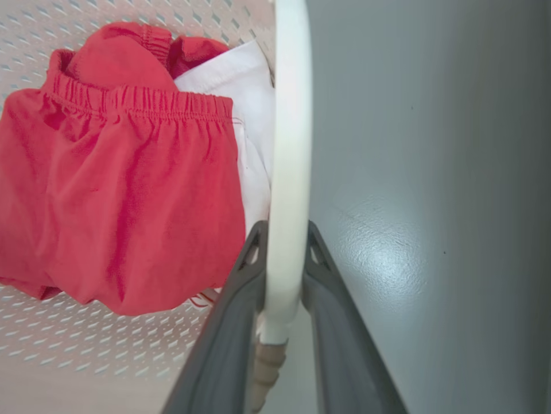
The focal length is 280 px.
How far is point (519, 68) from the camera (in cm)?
20.3
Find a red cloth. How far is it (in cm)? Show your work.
Pixel: (119, 223)
Opposite edges: (115, 312), (124, 23)
Span in the image = √((124 - 115)² + (312 - 23)²) = 289 px
Real span ≈ 17.5 cm
Distance = focal length · real span / span in the image = 280 · 17.5 / 289 = 17.0 cm
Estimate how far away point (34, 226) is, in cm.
18.0
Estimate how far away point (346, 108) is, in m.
0.224
